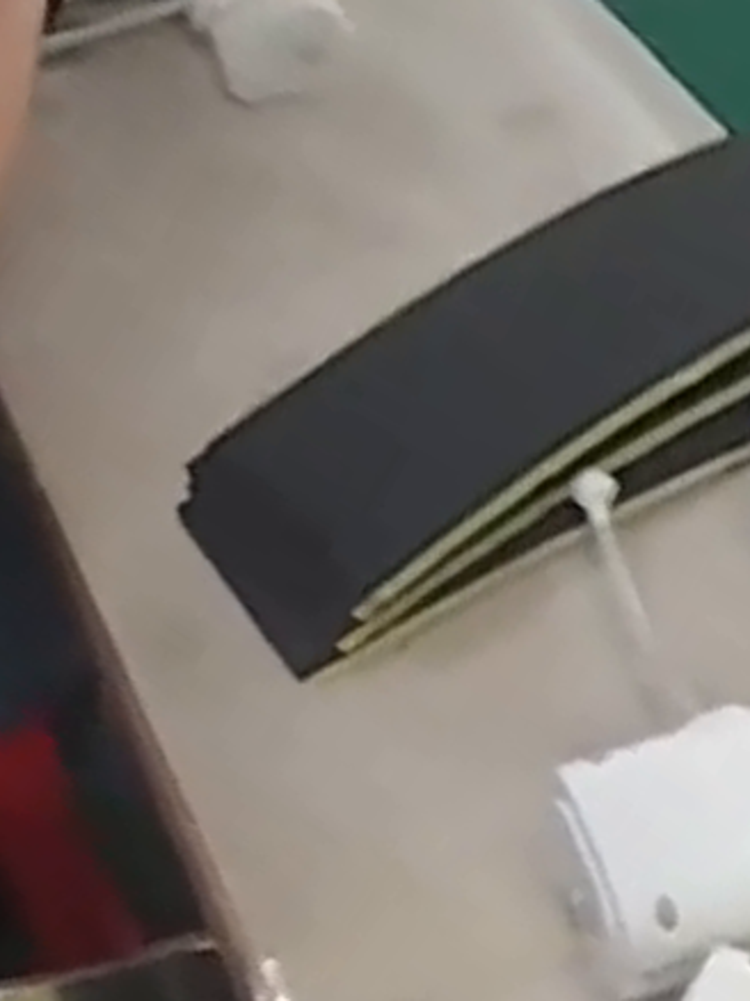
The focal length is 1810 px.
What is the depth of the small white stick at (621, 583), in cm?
63.9
